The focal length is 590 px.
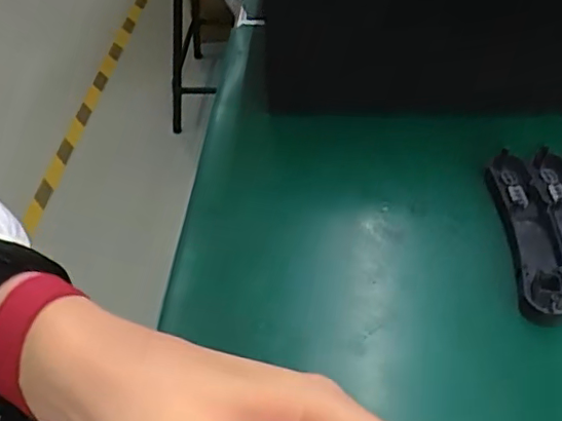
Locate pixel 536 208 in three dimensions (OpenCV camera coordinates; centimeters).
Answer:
(16.1, -0.1, 37.1)

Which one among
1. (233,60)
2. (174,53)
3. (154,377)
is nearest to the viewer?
(154,377)

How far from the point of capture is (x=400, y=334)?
335 millimetres

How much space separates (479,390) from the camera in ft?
1.19

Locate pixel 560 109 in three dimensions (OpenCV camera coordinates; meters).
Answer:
(0.209, -0.076, 0.440)

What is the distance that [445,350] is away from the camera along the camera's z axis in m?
0.34

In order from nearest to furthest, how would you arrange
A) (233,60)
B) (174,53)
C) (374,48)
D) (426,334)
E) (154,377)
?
(154,377) < (426,334) < (374,48) < (233,60) < (174,53)

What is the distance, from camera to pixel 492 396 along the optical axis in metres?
0.36

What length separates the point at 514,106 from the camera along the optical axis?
17.16 inches

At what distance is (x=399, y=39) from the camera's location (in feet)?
1.37

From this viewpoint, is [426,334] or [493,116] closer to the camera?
[426,334]

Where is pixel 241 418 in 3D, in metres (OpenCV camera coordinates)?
(-0.012, 0.066, 0.187)

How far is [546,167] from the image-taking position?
1.266 feet

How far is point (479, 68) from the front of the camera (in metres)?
0.43

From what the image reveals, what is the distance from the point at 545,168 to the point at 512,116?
0.226ft

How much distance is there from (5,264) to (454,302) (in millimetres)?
232

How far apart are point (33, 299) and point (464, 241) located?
0.816ft

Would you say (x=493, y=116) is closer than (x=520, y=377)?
No

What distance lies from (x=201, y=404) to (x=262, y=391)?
0.02m

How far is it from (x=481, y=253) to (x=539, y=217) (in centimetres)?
4.8

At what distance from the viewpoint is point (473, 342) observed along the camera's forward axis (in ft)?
1.13

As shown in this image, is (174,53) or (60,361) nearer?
(60,361)

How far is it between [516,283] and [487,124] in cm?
15.0
